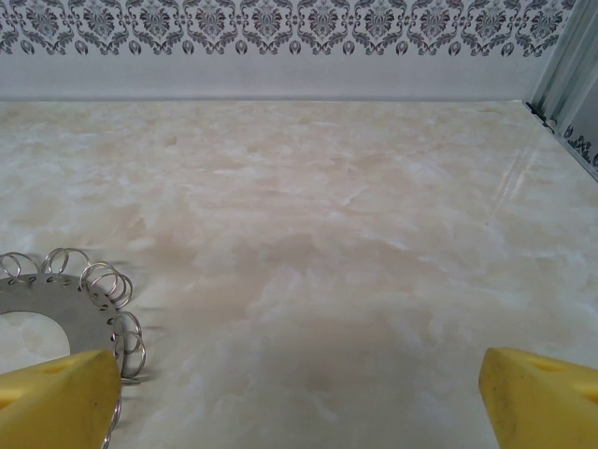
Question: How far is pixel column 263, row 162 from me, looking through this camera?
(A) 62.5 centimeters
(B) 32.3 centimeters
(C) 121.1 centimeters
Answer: (B) 32.3 centimeters

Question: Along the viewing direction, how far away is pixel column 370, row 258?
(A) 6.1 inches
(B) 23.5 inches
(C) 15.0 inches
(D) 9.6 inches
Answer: (D) 9.6 inches

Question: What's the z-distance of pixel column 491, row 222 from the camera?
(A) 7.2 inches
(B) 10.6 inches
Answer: (B) 10.6 inches

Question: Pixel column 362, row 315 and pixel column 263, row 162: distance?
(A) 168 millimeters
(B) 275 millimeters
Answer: (A) 168 millimeters

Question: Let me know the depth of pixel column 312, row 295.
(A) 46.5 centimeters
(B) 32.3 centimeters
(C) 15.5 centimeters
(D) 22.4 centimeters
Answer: (D) 22.4 centimeters

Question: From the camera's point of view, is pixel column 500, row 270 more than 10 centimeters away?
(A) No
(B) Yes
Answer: (B) Yes

